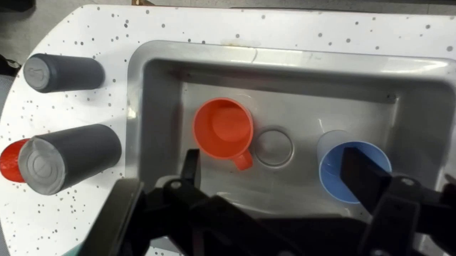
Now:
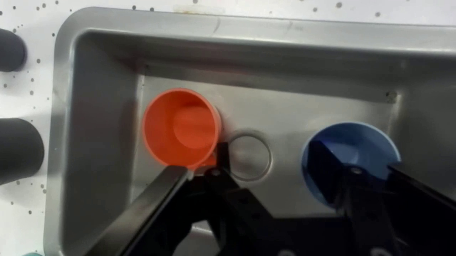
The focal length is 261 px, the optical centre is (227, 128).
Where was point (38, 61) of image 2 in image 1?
[114, 80]
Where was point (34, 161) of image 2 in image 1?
[114, 156]
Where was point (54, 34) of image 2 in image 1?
[126, 60]
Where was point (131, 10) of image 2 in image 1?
[187, 43]
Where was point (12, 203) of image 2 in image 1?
[97, 187]
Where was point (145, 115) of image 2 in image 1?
[194, 118]
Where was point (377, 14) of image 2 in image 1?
[377, 47]
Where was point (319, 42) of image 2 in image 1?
[333, 69]
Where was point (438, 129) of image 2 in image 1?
[423, 129]
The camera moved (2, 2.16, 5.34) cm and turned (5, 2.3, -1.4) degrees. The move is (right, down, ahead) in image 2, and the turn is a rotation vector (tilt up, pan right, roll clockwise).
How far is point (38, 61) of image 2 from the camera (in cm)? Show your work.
In image 1: (114, 80)
Lens distortion: small
With the camera's turn undone = (114, 80) rotated by (-5, -2.3, 1.4) degrees = (104, 100)
Shift in x = 104 - 38 = 66 px
Pixels from centre = 104 - 227 = -123 px
Depth = (focal length · move right - pixels from centre · move ahead) / shift = (261 · 2 - (-123) · 5.34) / 66 = (522 - (-656.82)) / 66 = 1178.82 / 66 = 17.9 cm
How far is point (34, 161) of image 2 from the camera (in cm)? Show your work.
In image 1: (114, 156)
Lens distortion: small
With the camera's turn undone = (114, 156) rotated by (-5, -2.3, 1.4) degrees = (99, 177)
Shift in x = 99 - 34 = 65 px
Pixels from centre = 99 - 227 = -128 px
Depth = (focal length · move right - pixels from centre · move ahead) / shift = (261 · 2 - (-128) · 5.34) / 65 = (522 - (-683.52)) / 65 = 1205.52 / 65 = 18.5 cm
